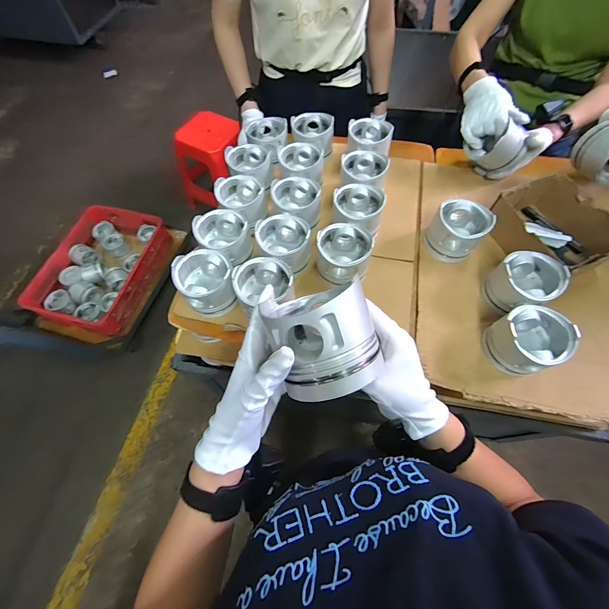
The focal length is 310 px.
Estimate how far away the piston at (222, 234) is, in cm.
63.0
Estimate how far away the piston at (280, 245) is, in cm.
62.3
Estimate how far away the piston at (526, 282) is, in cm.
57.6
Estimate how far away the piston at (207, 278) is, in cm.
58.7
